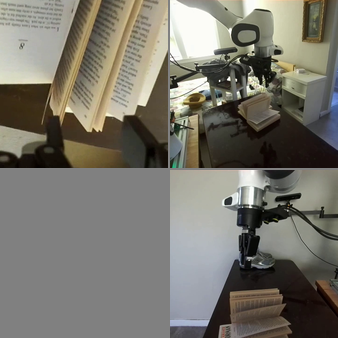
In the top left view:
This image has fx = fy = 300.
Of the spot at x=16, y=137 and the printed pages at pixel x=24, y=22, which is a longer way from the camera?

spot at x=16, y=137

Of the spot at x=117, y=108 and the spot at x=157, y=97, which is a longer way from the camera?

spot at x=157, y=97

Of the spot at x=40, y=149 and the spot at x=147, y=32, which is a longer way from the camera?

spot at x=147, y=32

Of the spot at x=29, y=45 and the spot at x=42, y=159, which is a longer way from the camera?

spot at x=29, y=45

